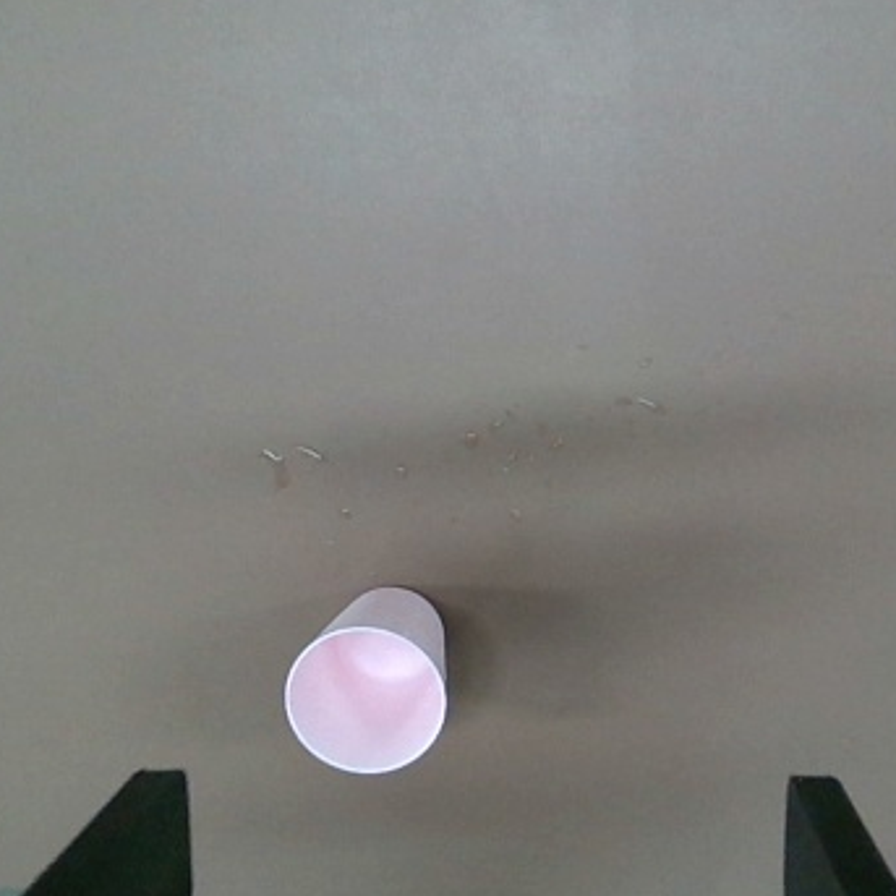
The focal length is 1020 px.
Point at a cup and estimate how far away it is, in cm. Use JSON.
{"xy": [367, 698], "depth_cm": 53.1}
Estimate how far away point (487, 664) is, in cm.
56.5
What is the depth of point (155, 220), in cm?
51.8
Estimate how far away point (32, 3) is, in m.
0.497
